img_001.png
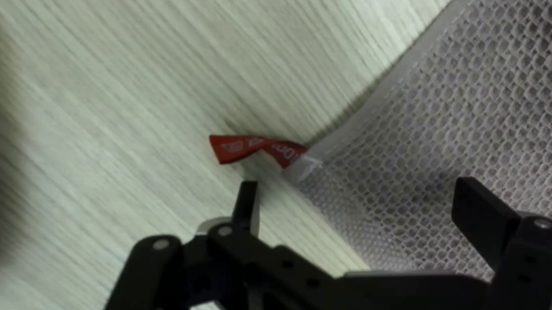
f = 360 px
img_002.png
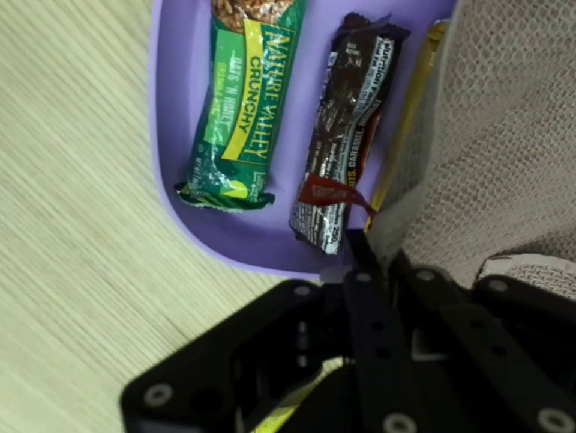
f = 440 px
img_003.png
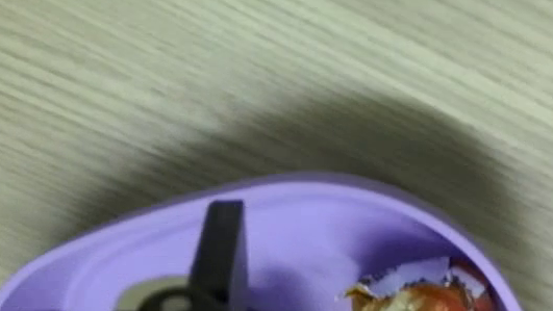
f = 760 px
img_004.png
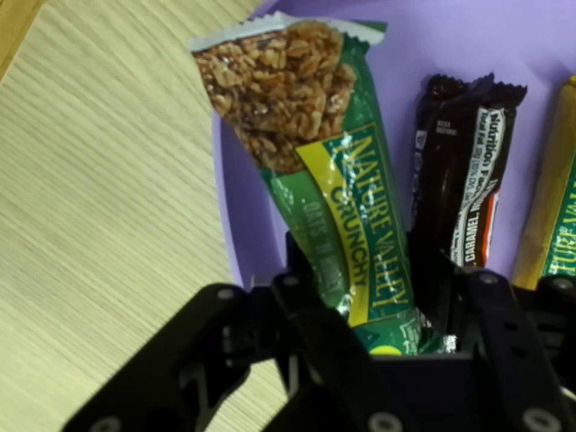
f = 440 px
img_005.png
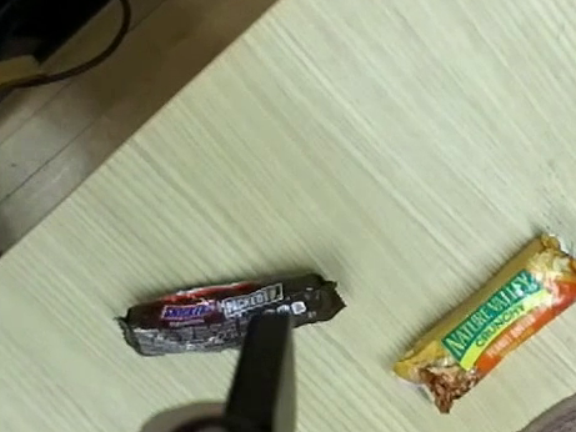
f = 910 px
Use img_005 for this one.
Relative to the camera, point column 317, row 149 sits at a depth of 53 centimeters.
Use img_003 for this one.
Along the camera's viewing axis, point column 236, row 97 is 23 centimeters out.
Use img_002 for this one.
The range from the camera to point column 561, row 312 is 11 centimeters.
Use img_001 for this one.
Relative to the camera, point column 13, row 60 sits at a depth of 14 centimeters.
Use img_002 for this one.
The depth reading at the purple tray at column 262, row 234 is 26 centimeters.
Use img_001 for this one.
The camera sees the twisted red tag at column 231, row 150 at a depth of 14 centimeters.
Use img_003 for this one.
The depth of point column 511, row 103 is 21 centimeters.
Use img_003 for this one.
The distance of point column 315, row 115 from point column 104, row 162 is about 7 centimeters.
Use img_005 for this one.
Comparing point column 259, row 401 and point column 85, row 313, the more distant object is point column 85, row 313.
